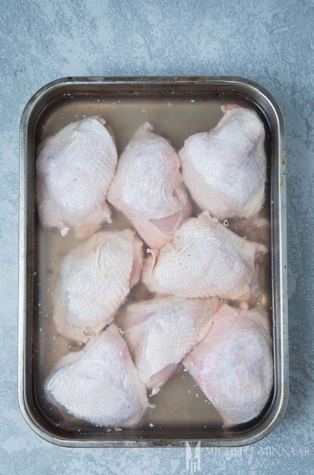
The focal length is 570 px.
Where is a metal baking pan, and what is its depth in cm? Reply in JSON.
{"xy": [44, 250], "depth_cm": 57.0}
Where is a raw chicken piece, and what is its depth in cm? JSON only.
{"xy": [150, 187], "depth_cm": 55.2}
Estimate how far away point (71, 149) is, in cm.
55.1
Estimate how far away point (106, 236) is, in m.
0.56
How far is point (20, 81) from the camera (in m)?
0.60
